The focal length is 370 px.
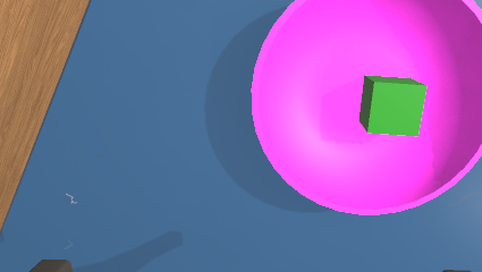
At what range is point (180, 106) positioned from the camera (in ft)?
0.697

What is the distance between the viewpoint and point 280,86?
7.44 inches

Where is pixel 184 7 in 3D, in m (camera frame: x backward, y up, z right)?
(-0.197, 0.066, -0.028)

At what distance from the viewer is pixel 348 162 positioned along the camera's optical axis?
20.0cm

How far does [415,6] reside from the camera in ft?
0.551

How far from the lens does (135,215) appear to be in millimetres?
236

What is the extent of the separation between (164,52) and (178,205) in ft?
0.294

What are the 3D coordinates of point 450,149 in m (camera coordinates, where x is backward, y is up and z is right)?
(-0.179, -0.007, 0.109)

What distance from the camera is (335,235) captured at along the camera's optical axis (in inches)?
8.76

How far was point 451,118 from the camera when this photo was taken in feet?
0.594

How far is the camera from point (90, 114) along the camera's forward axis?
221 mm

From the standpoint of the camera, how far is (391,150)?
19.7cm

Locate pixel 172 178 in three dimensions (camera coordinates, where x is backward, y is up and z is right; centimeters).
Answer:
(-22.6, -2.5, -3.8)
